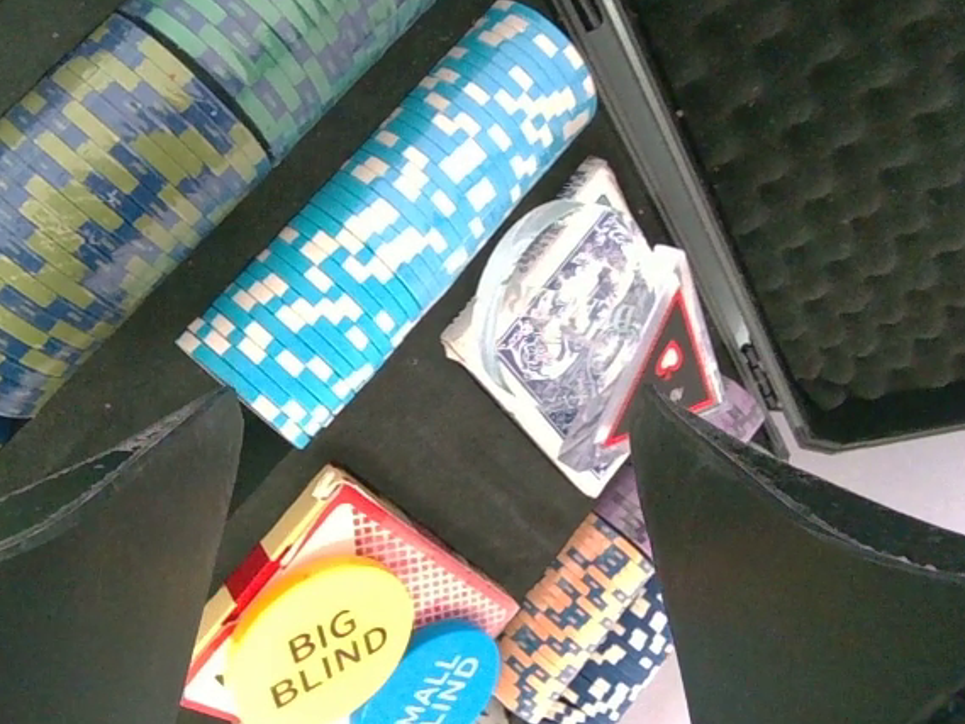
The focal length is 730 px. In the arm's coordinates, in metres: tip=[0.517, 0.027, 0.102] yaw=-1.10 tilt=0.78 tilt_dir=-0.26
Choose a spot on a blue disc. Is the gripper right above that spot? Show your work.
Blue disc: pixel (436, 692)
Where the gripper would land: (381, 372)
Gap right in the picture ≈ 0.018 m
Gap up in the picture ≈ -0.109 m
Picture right, in the arm's axes = (cos(yaw), sin(yaw)) = (cos(-1.10), sin(-1.10)) = (0.454, -0.891)
Picture up, in the arm's axes = (-sin(yaw), cos(yaw)) = (0.891, 0.454)
Move = gap right * picture right + gap up * picture up = 0.018 * (0.454, -0.891) + (-0.109) * (0.891, 0.454) = (-0.089, -0.066) m
Goal = tip + move = (0.517, 0.027) + (-0.089, -0.066) = (0.428, -0.039) m
Distance to move = sqrt((-0.089)^2 + (-0.066)^2) = 0.111 m
Lined up (within 0.02 m)? 0.111 >= 0.02, so no
